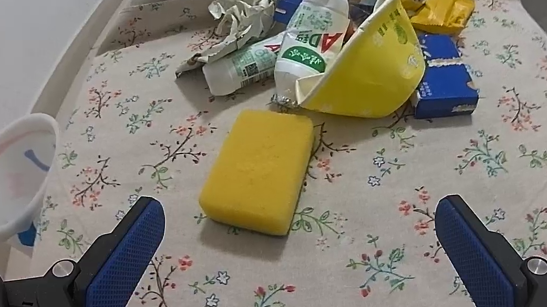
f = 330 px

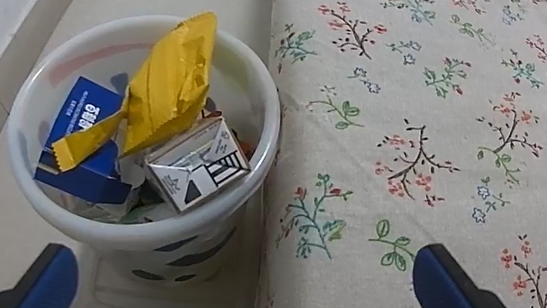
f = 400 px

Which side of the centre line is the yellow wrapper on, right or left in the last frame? left
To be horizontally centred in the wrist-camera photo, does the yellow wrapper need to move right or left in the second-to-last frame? left
